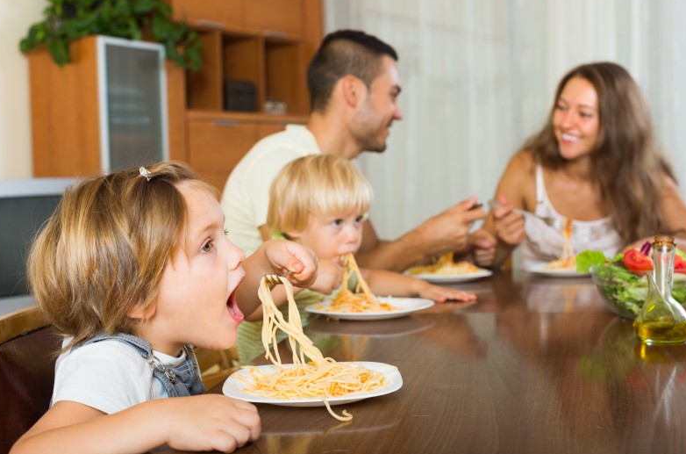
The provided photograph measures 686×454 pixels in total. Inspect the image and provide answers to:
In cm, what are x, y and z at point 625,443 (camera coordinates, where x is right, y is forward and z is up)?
(30, 89, -23)

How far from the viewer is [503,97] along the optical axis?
5414 millimetres

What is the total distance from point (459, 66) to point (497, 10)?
45cm

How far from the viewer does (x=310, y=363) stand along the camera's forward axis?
3.97 feet

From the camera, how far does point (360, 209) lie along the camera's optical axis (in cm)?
218

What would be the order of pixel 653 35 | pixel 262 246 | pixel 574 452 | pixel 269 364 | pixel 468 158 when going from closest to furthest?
pixel 574 452
pixel 269 364
pixel 262 246
pixel 653 35
pixel 468 158

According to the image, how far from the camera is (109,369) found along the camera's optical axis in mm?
1097

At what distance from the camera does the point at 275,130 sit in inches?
226

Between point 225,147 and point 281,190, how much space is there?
330 cm

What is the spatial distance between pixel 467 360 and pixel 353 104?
181 centimetres

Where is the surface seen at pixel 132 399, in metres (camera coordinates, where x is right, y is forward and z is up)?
(-0.28, 1.10, -0.23)

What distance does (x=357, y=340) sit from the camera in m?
1.58

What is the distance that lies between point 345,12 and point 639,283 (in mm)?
4848

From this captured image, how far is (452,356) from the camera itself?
4.57 feet

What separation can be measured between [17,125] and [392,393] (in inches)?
168

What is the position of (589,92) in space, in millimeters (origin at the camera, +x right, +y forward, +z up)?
(968, 3252, 526)

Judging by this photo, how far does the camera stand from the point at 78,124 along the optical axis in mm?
4800

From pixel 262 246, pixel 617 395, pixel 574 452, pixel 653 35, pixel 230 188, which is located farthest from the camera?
pixel 653 35

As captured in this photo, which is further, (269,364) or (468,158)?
(468,158)

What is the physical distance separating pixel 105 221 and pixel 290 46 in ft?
17.2

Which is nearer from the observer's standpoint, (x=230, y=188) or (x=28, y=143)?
(x=230, y=188)

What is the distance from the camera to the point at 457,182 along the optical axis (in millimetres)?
5673
